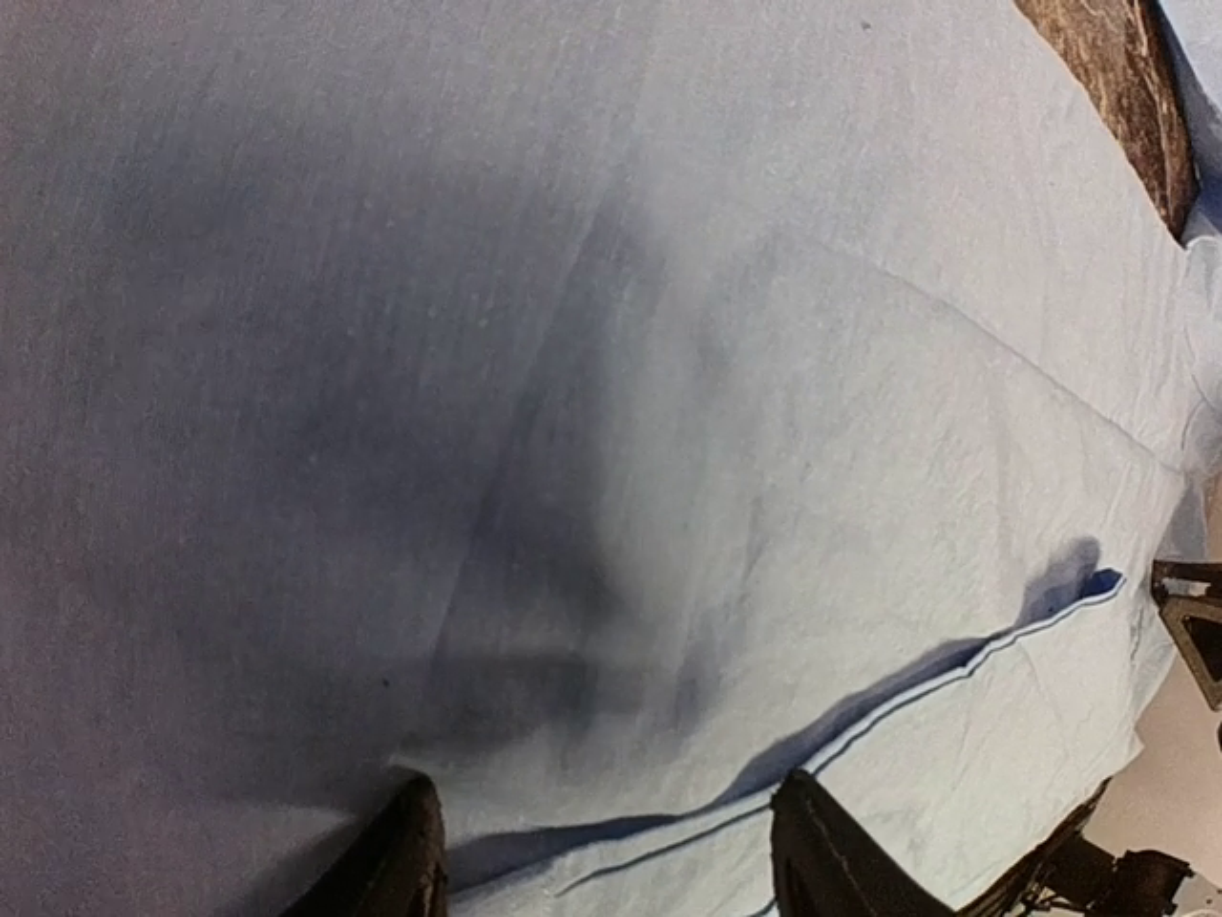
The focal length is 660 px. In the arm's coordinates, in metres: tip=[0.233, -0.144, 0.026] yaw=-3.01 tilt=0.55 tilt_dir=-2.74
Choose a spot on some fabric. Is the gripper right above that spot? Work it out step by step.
Fabric: at (541, 402)
Going straight down, the gripper lands at: (576, 769)
Offset right in the image ≈ -0.003 m
Offset up in the image ≈ 0.062 m
Image right, in the arm's axes = (cos(yaw), sin(yaw)) = (cos(-3.01), sin(-3.01)) = (-0.991, -0.131)
Image up, in the arm's axes = (-sin(yaw), cos(yaw)) = (0.131, -0.991)
Move = offset right × image right + offset up × image up = -0.003 × (-0.991, -0.131) + 0.062 × (0.131, -0.991) = (0.011, -0.061) m
Goal = tip + move = (0.233, -0.144) + (0.011, -0.061) = (0.244, -0.205) m
Length of the move = √(0.011² + (-0.061)²) = 0.062 m
Lined up (within 0.02 m)? 0.062 ≥ 0.02, so no
